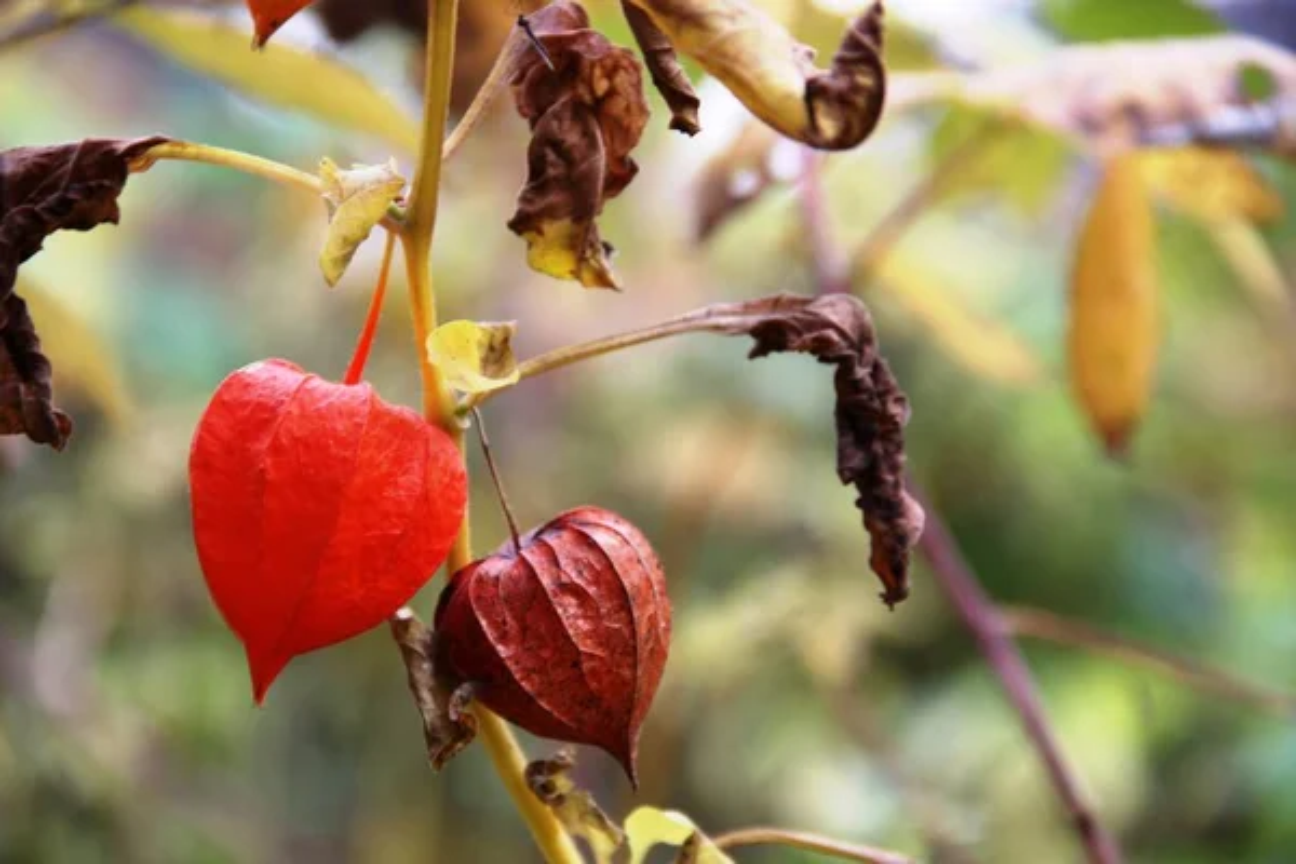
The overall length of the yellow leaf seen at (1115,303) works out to 8.1cm.
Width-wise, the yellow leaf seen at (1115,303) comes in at 2.3cm.
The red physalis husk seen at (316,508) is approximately 4.7cm in width.
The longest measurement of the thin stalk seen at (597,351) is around 4.0cm.
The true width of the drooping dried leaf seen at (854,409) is 1.0cm.
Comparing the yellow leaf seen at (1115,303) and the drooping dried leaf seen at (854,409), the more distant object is the yellow leaf.
